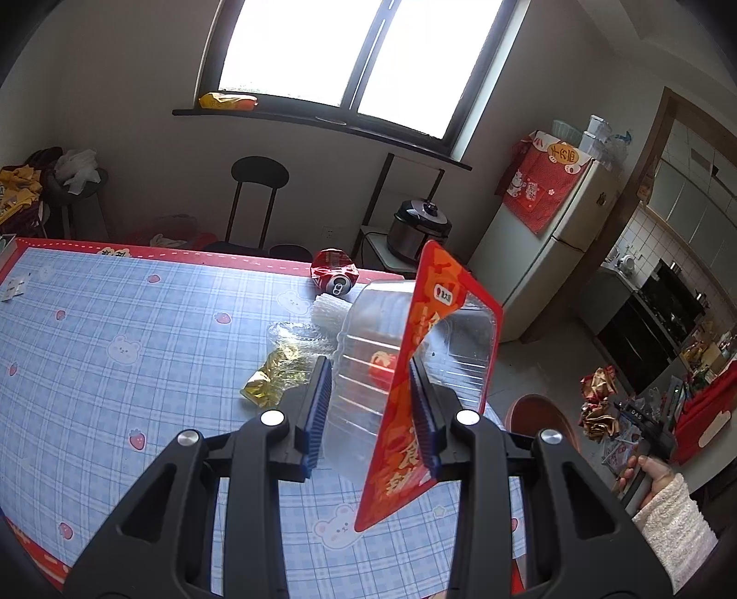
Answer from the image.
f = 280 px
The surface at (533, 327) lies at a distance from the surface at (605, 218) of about 98.1 cm.
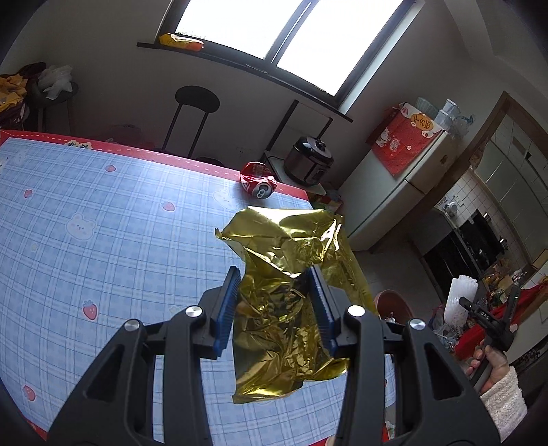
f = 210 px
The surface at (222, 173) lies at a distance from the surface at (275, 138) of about 102.4 cm.
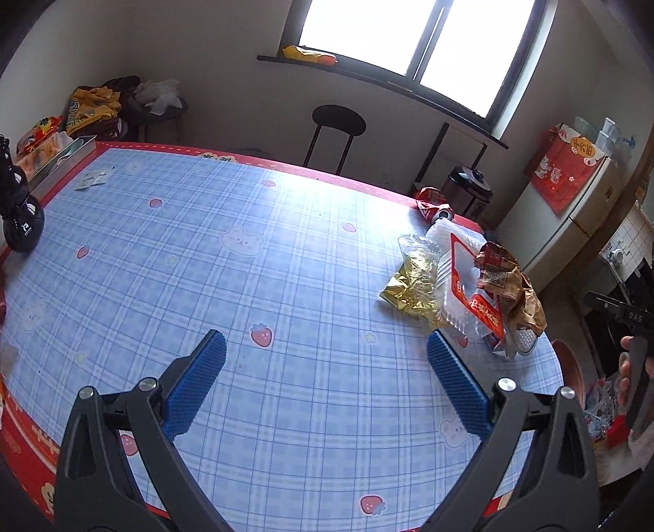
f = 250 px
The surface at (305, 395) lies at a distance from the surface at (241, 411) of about 7.0 cm.
